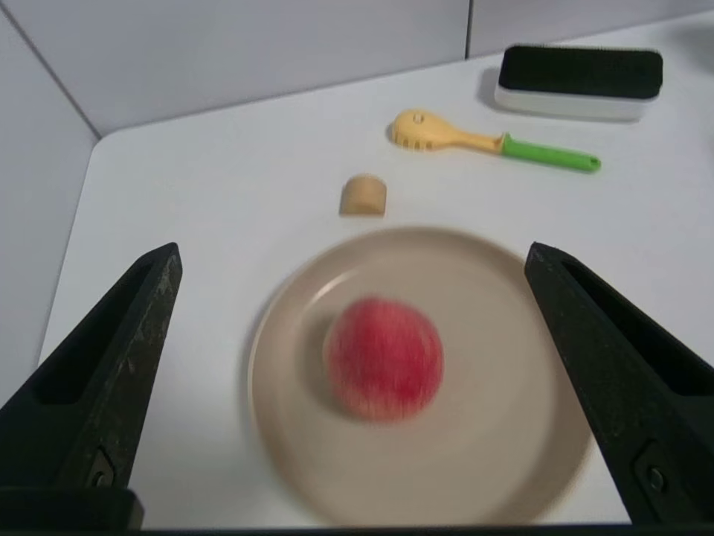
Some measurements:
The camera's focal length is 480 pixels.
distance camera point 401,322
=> 10.6 inches or so.
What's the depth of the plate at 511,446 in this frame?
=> Maybe 11.6 inches.
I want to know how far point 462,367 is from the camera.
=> It's about 12.7 inches away.
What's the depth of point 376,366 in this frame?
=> Its depth is about 10.3 inches.
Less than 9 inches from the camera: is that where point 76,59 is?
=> No
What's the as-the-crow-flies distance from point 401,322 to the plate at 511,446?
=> Roughly 4.1 inches.
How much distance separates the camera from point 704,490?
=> The depth is 2.8 inches.
